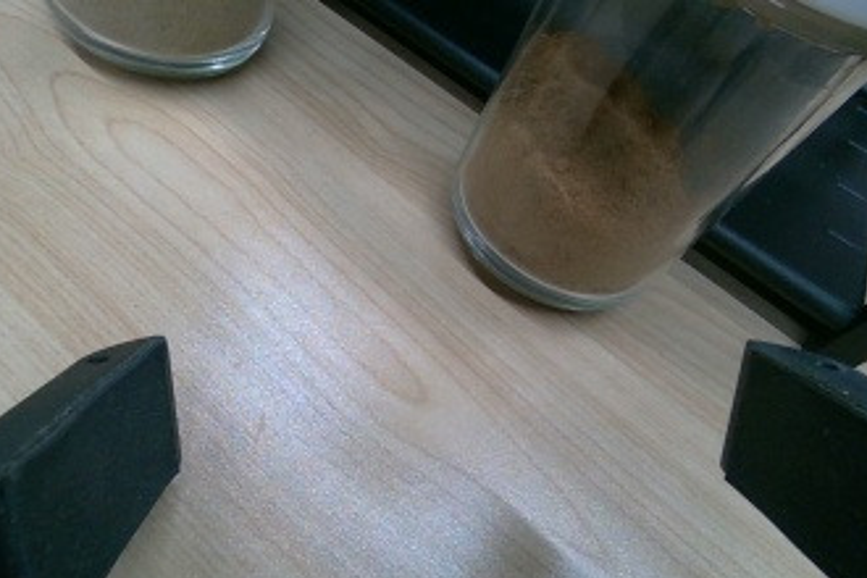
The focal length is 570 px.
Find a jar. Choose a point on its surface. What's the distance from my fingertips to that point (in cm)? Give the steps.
Where the fingertips would meet: at (443, 348), depth ≈ 11.2 cm
Jar: at (169, 38), depth ≈ 14.2 cm
Ahead = object depth - fingertip depth = 14.2 - 11.2 = 3.0 cm
Right of the fingertips ≈ -6.6 cm
Down from the fingertips ≈ -7.6 cm
Distance = √(ahead² + right² + down²) = √(3.0² + (-6.6)² + (-7.6)²) = 10.5 cm
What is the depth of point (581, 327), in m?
0.149
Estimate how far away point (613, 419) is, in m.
0.135
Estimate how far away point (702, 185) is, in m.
0.112
